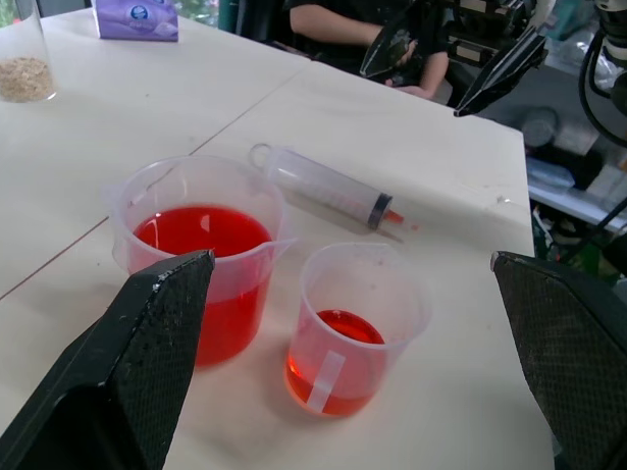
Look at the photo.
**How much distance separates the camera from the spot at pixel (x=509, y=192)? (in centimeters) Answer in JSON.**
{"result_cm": 50.9}

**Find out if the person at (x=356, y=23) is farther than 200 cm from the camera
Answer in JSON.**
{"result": false}

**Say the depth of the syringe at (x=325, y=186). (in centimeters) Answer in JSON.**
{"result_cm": 40.5}

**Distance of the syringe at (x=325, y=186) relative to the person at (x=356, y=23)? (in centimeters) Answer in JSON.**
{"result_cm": 82.6}

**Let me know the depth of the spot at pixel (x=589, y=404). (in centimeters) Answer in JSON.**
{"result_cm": 6.6}

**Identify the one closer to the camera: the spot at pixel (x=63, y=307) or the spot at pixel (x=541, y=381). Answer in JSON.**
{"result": "spot at pixel (x=541, y=381)"}

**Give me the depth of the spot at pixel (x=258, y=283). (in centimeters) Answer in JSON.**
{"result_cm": 24.1}

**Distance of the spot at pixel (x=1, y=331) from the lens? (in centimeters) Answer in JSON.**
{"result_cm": 24.2}

